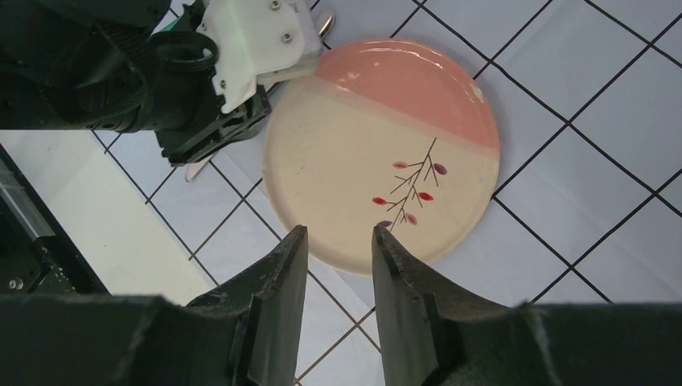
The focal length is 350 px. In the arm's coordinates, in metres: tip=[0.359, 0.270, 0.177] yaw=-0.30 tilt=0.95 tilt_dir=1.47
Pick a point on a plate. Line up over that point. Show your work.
Plate: at (382, 145)
Going straight down, the gripper lands at: (390, 218)
Error right in the picture ≈ -0.007 m
Error up in the picture ≈ 0.065 m
Picture right, in the arm's axes = (cos(yaw), sin(yaw)) = (cos(-0.30), sin(-0.30)) = (0.955, -0.296)
Picture up, in the arm's axes = (-sin(yaw), cos(yaw)) = (0.296, 0.955)
Move = error right × picture right + error up × picture up = -0.007 × (0.955, -0.296) + 0.065 × (0.296, 0.955) = (0.013, 0.064) m
Target = tip + move = (0.359, 0.270) + (0.013, 0.064) = (0.372, 0.334) m
Length of the move = √(0.013² + 0.064²) = 0.065 m
Lined up already (within 0.02 m)? 0.065 ≥ 0.02, so no
